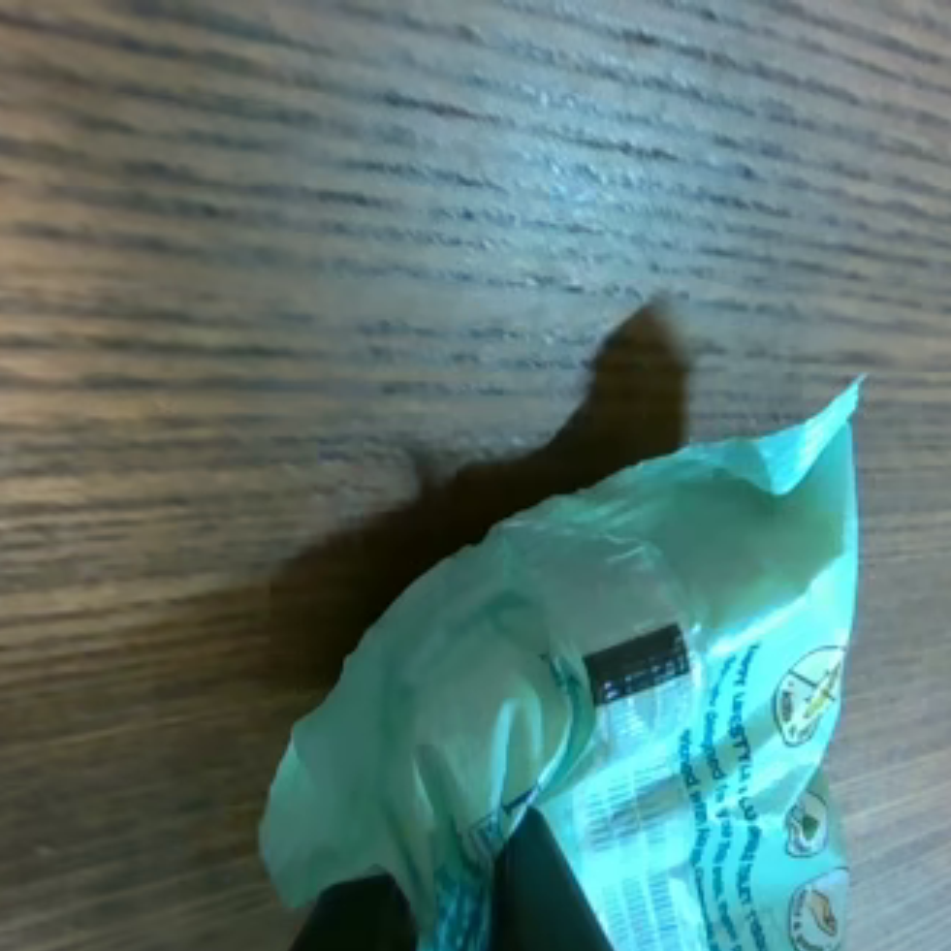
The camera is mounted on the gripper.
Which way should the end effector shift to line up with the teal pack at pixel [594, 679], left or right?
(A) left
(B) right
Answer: (B) right
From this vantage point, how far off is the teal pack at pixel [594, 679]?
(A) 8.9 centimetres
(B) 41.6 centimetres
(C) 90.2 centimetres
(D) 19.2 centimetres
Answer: (A) 8.9 centimetres
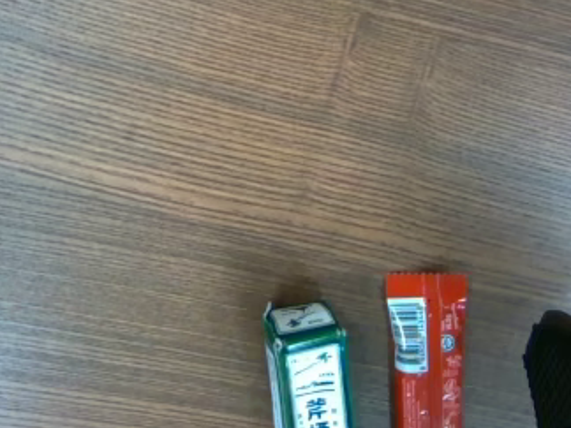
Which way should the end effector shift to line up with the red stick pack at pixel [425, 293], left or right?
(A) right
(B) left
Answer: (A) right
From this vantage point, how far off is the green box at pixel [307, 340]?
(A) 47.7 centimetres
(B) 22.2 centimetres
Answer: (B) 22.2 centimetres
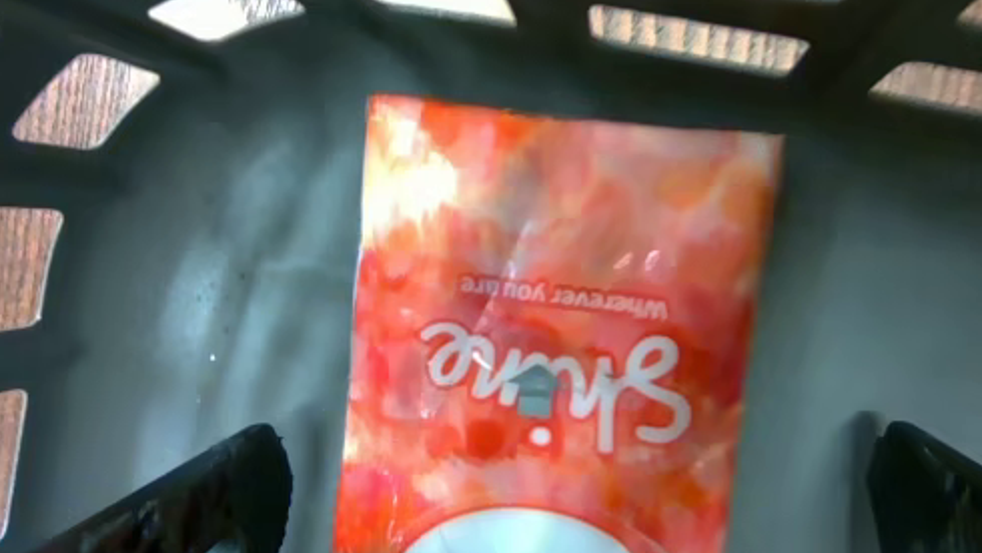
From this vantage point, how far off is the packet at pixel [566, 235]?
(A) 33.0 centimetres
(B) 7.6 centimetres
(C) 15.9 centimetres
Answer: (B) 7.6 centimetres
